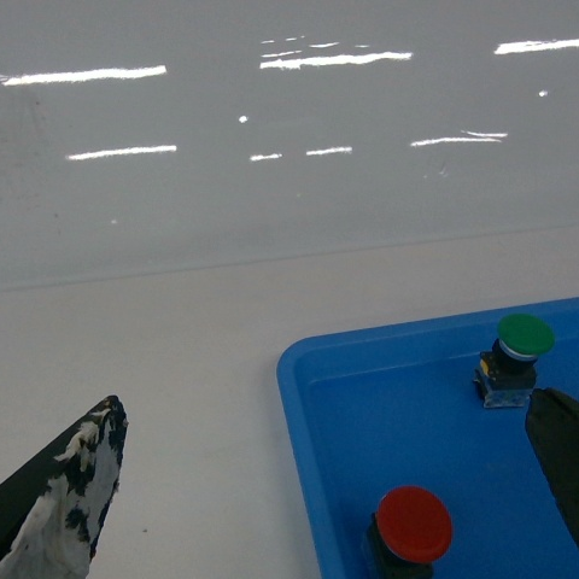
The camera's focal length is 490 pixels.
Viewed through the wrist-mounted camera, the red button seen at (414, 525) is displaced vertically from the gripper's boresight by 15.3 centimetres down.
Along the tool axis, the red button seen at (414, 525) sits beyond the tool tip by 8.2 centimetres.
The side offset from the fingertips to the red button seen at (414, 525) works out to 5.5 centimetres to the right.
